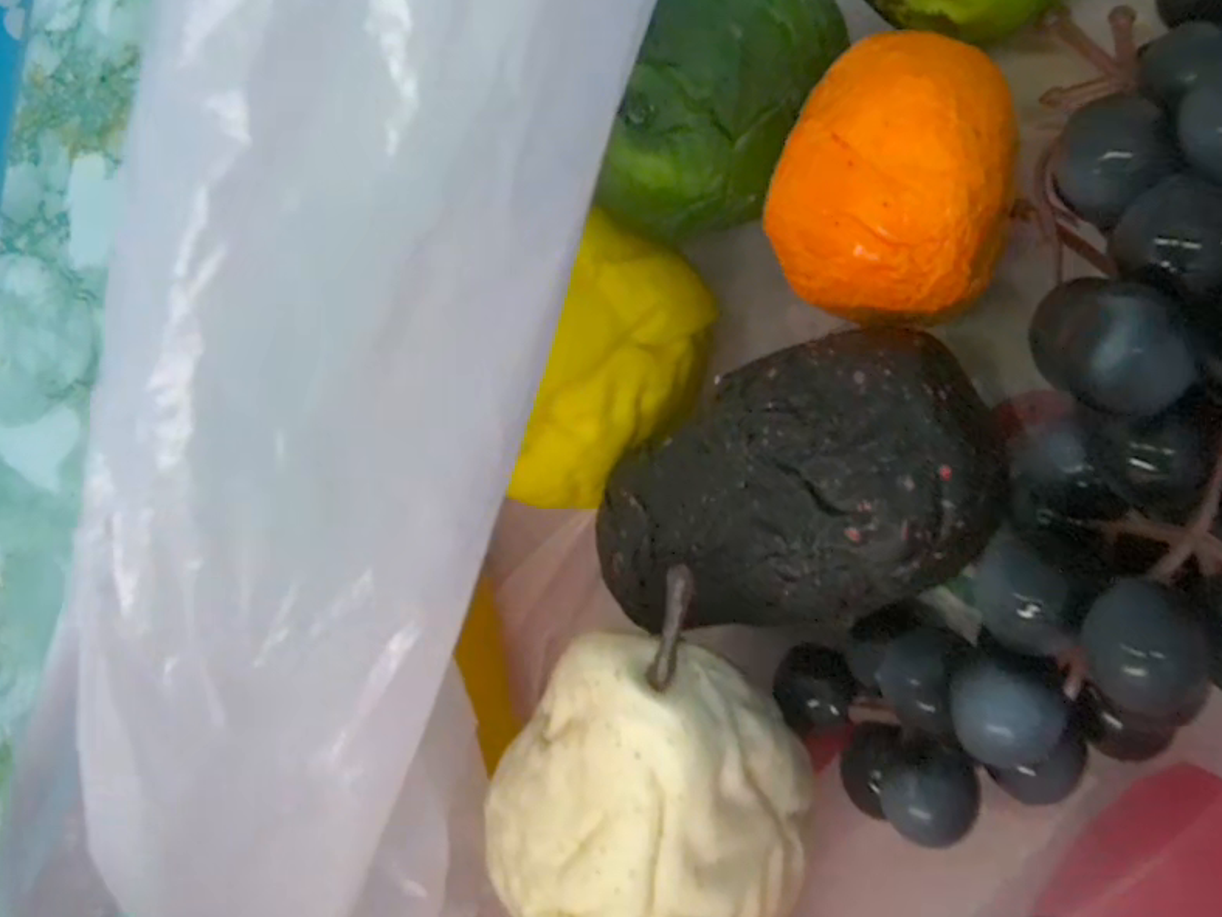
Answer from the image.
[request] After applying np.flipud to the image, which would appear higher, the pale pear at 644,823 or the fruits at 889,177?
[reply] The pale pear
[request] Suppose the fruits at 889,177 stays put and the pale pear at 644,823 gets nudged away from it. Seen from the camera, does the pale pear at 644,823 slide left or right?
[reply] Left
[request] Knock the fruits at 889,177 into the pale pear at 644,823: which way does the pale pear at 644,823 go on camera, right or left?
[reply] Left
